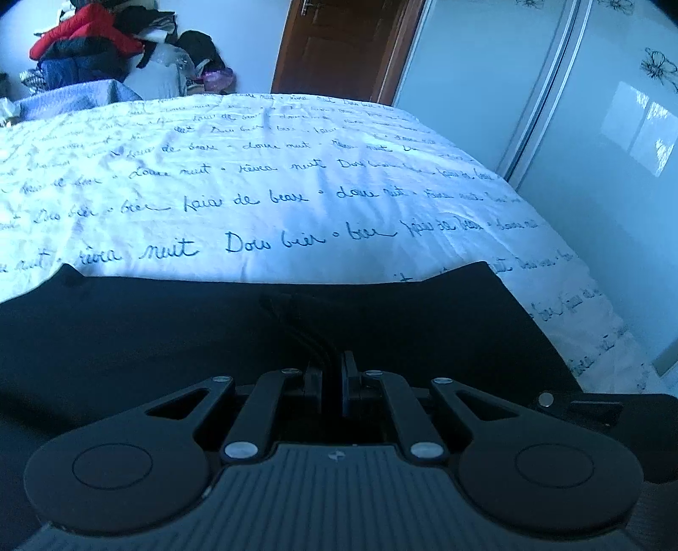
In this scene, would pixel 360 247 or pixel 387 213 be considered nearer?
pixel 360 247

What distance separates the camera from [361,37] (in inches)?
71.09

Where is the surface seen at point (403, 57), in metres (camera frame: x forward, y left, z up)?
(1.117, -0.289, 1.007)

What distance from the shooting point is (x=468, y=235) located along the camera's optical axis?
0.32m

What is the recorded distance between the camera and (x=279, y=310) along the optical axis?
176mm

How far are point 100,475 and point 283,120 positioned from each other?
1.683 feet

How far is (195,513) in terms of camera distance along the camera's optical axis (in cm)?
4.1

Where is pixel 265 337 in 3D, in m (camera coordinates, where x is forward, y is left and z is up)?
(0.167, 0.039, -0.027)

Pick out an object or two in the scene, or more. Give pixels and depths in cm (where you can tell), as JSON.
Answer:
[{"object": "red jacket", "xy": [85, 38]}, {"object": "brown door", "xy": [339, 46], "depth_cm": 182.8}]

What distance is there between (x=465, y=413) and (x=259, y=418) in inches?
2.03

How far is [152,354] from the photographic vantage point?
14.2 cm

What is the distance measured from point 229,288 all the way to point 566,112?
2.808 feet

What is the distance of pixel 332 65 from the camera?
1936mm

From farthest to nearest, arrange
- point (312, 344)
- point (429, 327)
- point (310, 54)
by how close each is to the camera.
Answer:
point (310, 54)
point (429, 327)
point (312, 344)

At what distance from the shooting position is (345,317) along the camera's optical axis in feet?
0.61

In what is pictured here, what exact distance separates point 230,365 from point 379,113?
2.043 ft

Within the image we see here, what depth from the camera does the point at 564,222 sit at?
0.63 meters

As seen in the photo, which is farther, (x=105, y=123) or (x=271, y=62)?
(x=271, y=62)
